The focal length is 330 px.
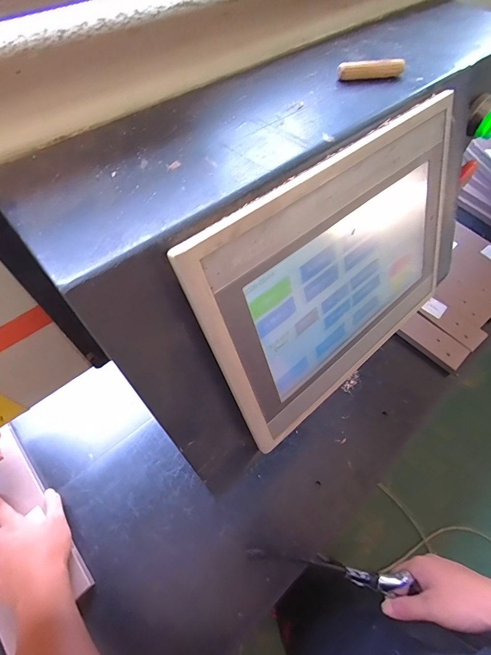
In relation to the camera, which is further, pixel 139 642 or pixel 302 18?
pixel 139 642

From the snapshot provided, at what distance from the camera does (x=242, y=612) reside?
44.8 centimetres

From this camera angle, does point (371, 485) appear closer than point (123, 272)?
No

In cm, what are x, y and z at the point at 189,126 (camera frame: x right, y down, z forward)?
(-2.8, -10.1, 16.8)

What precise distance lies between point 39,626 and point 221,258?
1.449ft

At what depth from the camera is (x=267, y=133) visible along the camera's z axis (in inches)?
6.52

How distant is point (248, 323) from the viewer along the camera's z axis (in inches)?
6.57

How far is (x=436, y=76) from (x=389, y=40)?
49 millimetres

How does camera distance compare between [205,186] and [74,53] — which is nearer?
[205,186]

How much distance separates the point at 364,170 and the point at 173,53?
0.136m

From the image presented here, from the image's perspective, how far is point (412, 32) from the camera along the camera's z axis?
0.224 m

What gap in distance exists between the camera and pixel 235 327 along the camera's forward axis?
0.163 m

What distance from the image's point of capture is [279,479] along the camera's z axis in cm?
53.4

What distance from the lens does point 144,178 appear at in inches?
5.78

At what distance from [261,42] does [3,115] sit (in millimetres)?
159

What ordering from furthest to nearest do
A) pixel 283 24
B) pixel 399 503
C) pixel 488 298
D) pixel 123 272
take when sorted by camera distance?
pixel 399 503 > pixel 488 298 > pixel 283 24 > pixel 123 272

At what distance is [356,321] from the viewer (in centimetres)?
23.0

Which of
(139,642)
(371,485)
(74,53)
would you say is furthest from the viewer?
(371,485)

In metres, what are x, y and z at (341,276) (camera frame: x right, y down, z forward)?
(0.059, -0.031, 0.206)

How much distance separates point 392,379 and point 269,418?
1.614ft

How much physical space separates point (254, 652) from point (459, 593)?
0.909 metres

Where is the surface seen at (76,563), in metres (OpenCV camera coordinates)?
(-0.228, 0.317, 0.449)

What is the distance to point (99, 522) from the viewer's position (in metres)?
0.493
